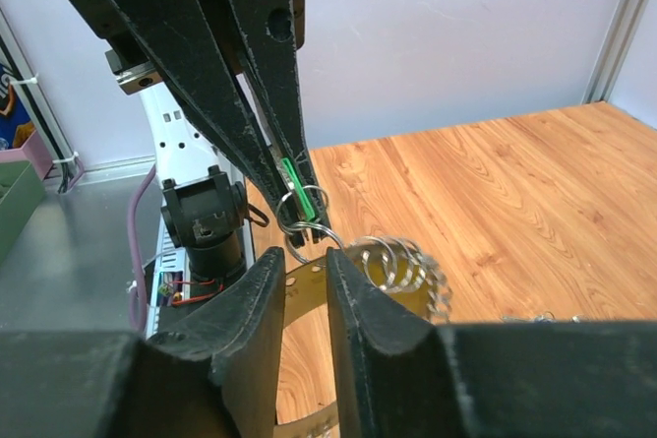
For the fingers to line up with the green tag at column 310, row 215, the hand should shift 0.6 centimeters right.
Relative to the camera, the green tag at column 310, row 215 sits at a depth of 14.5 centimeters.
